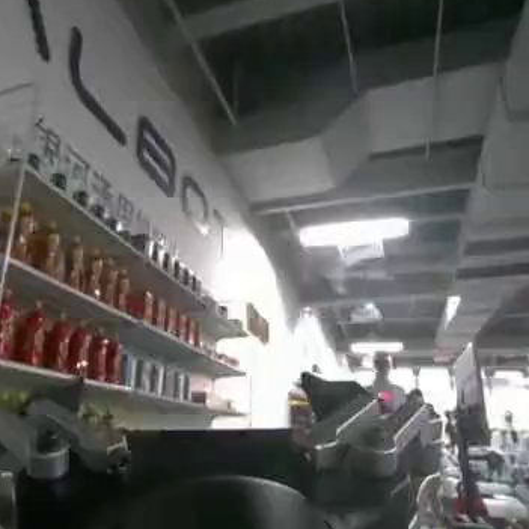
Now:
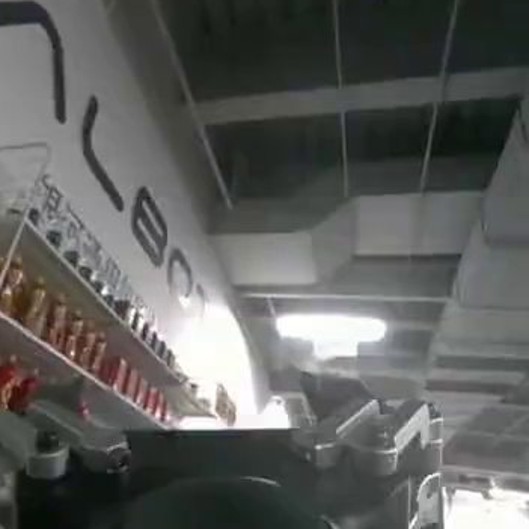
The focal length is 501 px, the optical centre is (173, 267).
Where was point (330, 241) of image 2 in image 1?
[344, 143]
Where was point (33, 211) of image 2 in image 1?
[33, 157]
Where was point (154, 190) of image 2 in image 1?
[154, 118]
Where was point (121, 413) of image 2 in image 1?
[154, 343]
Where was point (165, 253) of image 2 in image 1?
[175, 182]
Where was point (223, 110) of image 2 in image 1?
[214, 20]
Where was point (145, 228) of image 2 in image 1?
[151, 158]
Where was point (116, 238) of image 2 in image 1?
[124, 173]
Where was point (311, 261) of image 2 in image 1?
[325, 167]
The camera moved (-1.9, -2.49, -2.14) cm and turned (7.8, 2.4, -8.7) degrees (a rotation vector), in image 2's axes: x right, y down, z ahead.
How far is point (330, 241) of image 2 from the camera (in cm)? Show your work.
Match in image 1: (344, 143)
Lens distortion: small
With the camera's turn undone = (344, 143) rotated by (-7.8, -2.4, 8.7) degrees = (329, 239)
Shift in y = 239 − 241 = -2 px, too small to triangulate
Estimated depth ≈ 489.7 cm
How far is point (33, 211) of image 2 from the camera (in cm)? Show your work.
Match in image 1: (33, 157)
Lens distortion: small
With the camera's turn undone = (33, 157) rotated by (-7.8, -2.4, 8.7) degrees = (27, 205)
Shift in x = 27 − 33 = -6 px, too small to triangulate
Estimated depth ≈ 184.8 cm
